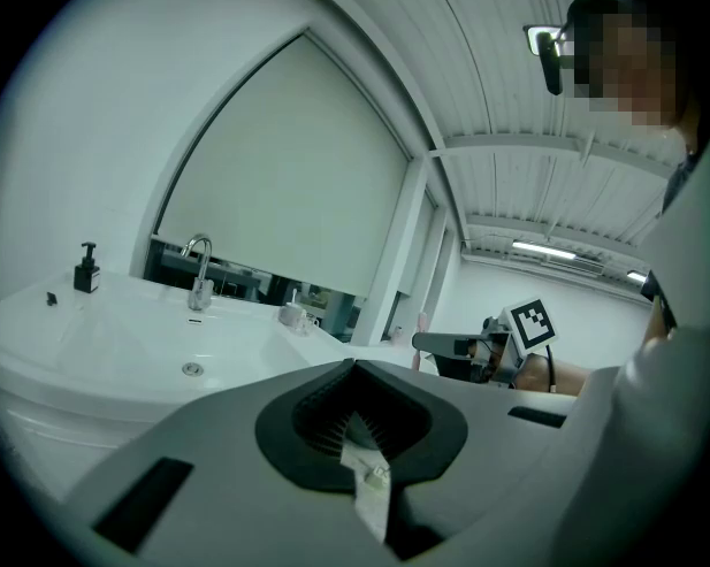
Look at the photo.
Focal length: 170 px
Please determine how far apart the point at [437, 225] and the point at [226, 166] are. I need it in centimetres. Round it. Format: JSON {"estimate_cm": 271}
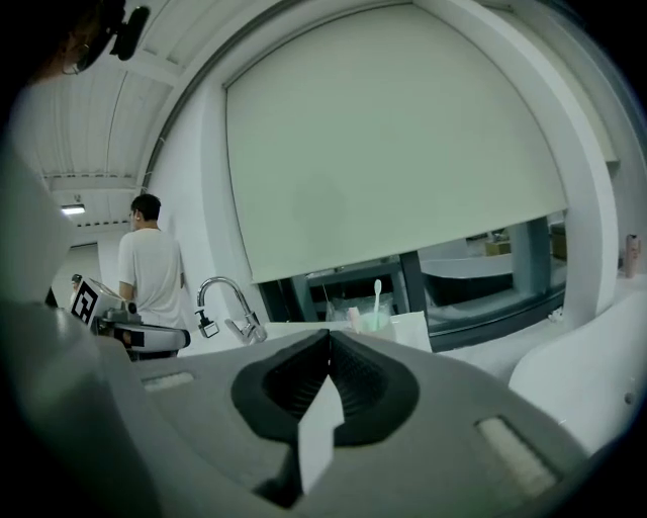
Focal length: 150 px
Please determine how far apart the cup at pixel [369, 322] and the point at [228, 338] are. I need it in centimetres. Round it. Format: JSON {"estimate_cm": 62}
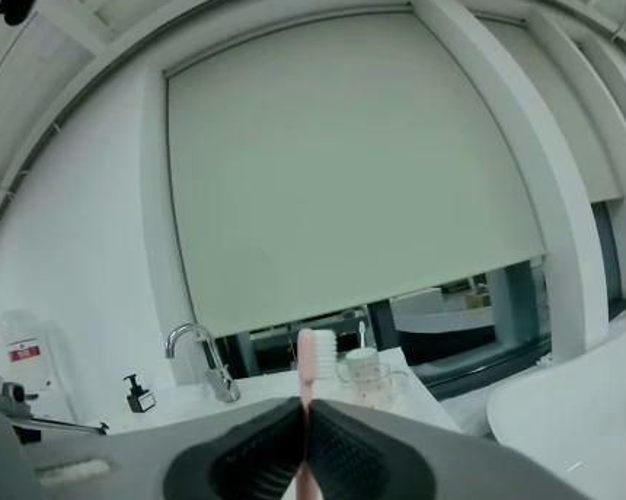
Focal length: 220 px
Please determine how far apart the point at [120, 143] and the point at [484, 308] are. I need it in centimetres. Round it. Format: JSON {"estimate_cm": 266}
